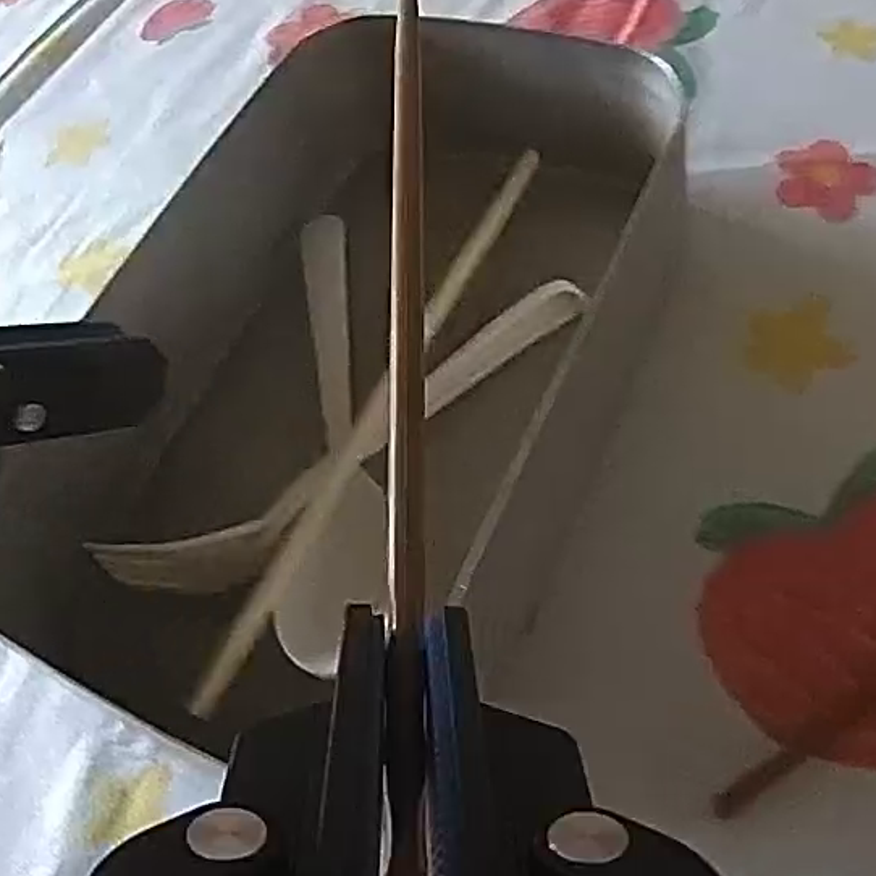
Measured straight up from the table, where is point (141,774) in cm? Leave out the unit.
0.0
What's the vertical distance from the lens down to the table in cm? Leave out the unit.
22.1
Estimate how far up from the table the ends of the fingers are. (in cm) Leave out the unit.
9.6
